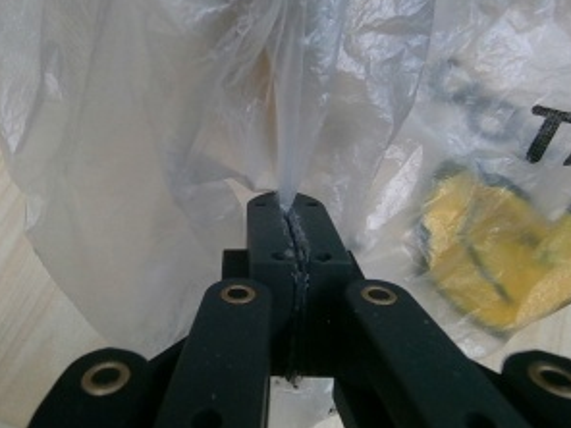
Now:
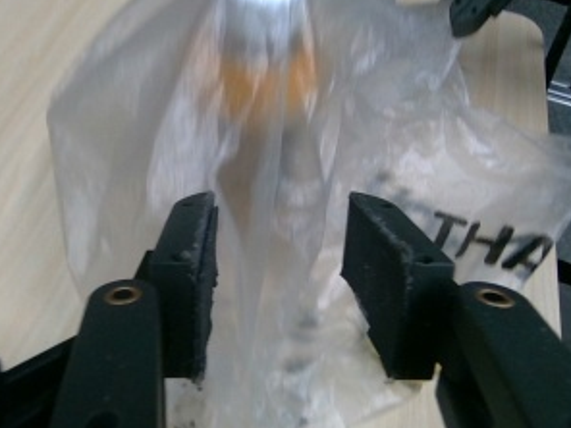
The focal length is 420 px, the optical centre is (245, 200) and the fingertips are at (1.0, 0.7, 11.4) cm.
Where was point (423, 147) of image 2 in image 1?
[521, 16]
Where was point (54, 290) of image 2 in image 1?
[4, 194]
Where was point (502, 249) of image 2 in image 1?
out of view
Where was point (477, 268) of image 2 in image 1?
out of view
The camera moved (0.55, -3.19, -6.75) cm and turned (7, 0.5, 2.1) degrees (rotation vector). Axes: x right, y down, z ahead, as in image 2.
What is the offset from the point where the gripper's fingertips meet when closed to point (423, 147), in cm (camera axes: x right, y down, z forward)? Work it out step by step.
Same point in image 1: (521, 16)
Lens distortion: small
With the camera's turn undone = (521, 16) rotated by (-7, -0.5, -2.1) degrees = (498, 66)
Disparity in y = 66 - 147 = -81 px
Pixels from centre = 66 - 200 = -134 px
Depth = (focal length * move down - pixels from centre * move ahead) / disparity = (420 * (-3.19) - (-134) * (-6.75)) / (-81) = (-1339.8 - 904.5) / (-81) = -2244.3 / (-81) = 27.7 cm
Right of the camera = (x - centre x) * depth / focal length = (423 - 245) * 27.7 / 420 = 11.7 cm
Down from the camera = (y - centre y) * depth / focal length = (147 - 200) * 27.7 / 420 = -3.5 cm
From the fingertips = (right, down, depth) - fingertips = (11.7, -3.5, 27.7) - (1.0, 0.7, 11.4) = (10.7, -4.2, 16.3) cm
Between the fingers? no
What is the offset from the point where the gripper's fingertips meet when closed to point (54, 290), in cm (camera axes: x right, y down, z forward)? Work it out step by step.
Same point in image 1: (4, 194)
Lens distortion: small
With the camera's turn undone = (4, 194) rotated by (-7, -0.5, -2.1) degrees = (-2, 255)
Disparity in x = -2 - 54 = -56 px
Pixels from centre = -2 - 245 = -247 px
Depth = (focal length * move right - pixels from centre * move ahead) / disparity = (420 * 0.55 - (-247) * (-6.75)) / (-56) = (231 - 1667.25) / (-56) = -1436.25 / (-56) = 25.6 cm
Right of the camera = (x - centre x) * depth / focal length = (54 - 245) * 25.6 / 420 = -11.6 cm
Down from the camera = (y - centre y) * depth / focal length = (290 - 200) * 25.6 / 420 = 5.5 cm
From the fingertips = (right, down, depth) - fingertips = (-11.6, 5.5, 25.6) - (1.0, 0.7, 11.4) = (-12.6, 4.8, 14.2) cm
Between the fingers? no
